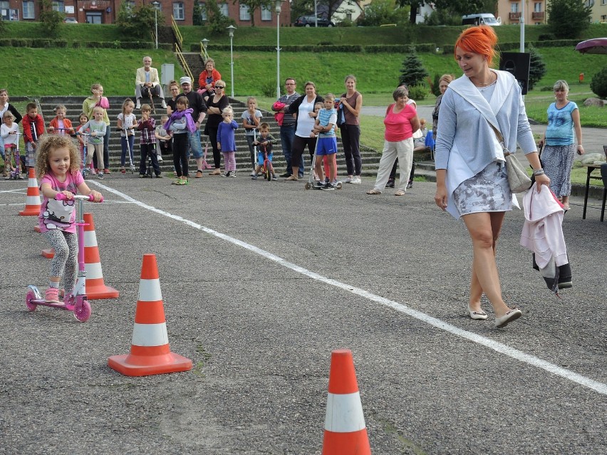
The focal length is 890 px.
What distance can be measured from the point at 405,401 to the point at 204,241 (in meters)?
6.12

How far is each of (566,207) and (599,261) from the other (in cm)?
477

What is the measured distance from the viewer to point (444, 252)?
9.80m

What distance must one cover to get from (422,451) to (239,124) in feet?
79.6

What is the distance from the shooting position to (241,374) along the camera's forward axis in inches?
201

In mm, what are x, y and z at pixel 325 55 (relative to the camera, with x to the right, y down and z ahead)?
(1834, -14493, 74750)

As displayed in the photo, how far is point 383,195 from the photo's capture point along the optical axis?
16328 millimetres

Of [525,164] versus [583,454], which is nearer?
[583,454]

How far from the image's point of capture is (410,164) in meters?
16.4

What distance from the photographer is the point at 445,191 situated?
627 cm

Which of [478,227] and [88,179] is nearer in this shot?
[478,227]

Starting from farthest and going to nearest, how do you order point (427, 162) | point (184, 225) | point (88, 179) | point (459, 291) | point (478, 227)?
point (427, 162) > point (88, 179) > point (184, 225) > point (459, 291) > point (478, 227)

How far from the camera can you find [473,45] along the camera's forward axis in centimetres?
606

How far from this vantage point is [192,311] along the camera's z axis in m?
6.81

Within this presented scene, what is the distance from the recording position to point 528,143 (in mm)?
6391

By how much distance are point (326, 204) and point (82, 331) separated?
8.71m

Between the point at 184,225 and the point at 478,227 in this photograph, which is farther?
the point at 184,225

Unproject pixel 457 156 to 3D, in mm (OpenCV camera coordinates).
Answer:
(1088, -505, 6273)

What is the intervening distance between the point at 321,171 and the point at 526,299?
34.7 feet

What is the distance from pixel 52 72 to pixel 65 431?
59416 mm

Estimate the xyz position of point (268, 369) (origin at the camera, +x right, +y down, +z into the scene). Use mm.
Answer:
(-203, 835, 5215)

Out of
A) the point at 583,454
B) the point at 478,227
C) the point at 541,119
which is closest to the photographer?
the point at 583,454

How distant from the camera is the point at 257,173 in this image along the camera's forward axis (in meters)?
20.1
